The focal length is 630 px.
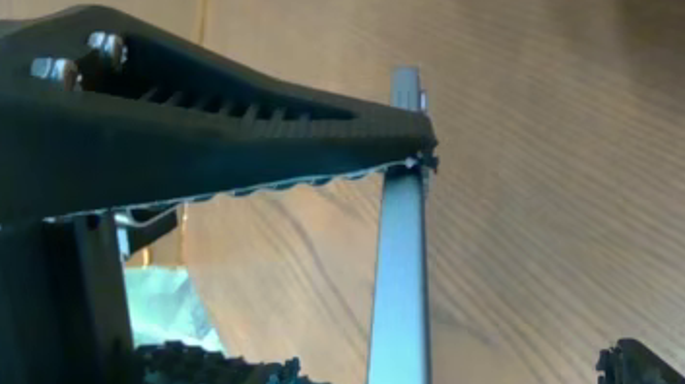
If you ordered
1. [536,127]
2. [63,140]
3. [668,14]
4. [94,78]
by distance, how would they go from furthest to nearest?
[536,127], [668,14], [94,78], [63,140]

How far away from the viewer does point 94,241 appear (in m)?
0.149

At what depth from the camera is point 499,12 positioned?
29.4 cm

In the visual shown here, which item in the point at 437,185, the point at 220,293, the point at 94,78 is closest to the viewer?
the point at 94,78

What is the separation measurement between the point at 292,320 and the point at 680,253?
1.209 feet

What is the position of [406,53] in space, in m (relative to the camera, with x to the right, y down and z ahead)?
(0.039, -0.082, 0.368)

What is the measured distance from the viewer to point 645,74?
0.221 metres

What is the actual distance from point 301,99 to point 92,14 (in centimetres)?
4.4

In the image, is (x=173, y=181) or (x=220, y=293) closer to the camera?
(x=173, y=181)

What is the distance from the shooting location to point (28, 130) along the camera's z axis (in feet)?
0.287

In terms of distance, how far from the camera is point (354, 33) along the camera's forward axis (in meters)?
0.427

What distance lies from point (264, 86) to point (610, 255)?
0.174 m

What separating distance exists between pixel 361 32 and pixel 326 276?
0.179 metres

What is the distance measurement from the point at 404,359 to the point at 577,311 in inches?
8.06

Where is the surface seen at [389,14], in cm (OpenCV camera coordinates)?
(3.0, -11.0, 38.6)

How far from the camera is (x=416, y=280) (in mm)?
88

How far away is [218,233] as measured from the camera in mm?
714

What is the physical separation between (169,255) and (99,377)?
74.0 centimetres

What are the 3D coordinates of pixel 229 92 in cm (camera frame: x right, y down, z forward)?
(-2.1, -1.9, 12.3)

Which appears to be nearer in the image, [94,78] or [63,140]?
[63,140]

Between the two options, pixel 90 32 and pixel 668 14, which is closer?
pixel 90 32

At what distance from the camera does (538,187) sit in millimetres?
274

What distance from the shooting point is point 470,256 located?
1.044ft
